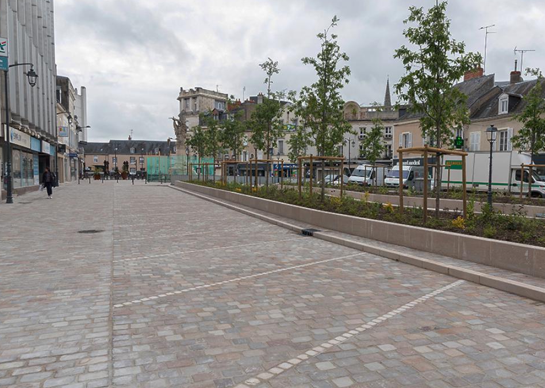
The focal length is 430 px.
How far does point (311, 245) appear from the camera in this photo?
946cm

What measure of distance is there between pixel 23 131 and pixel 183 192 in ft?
33.8

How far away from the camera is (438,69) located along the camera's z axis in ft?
40.6

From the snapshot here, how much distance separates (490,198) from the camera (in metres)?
14.6

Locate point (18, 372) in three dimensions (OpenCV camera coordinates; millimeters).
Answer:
(-1966, 1380, 3322)

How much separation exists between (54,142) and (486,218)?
38.1 m

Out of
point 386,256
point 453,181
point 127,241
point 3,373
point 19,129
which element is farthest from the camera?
point 453,181

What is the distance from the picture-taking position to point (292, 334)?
4199 mm

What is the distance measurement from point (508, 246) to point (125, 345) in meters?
5.71

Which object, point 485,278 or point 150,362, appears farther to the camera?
point 485,278

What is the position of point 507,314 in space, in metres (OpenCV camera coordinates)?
(2.67, 1.36, 4.85)

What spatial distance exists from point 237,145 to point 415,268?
87.9 feet

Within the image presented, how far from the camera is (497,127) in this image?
3467 cm

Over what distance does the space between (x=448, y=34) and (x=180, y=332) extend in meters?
11.8

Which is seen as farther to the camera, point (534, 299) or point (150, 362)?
point (534, 299)

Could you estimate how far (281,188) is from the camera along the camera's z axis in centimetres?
1903

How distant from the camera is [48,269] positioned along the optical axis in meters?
6.76

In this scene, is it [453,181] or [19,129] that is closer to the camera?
[19,129]

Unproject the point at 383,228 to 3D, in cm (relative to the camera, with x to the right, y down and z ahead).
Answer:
(241, 75, 925)

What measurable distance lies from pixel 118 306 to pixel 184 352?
64.7 inches

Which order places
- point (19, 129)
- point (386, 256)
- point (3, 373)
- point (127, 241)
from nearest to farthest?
point (3, 373) < point (386, 256) < point (127, 241) < point (19, 129)

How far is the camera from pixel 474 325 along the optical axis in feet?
14.7

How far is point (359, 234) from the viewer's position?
394 inches
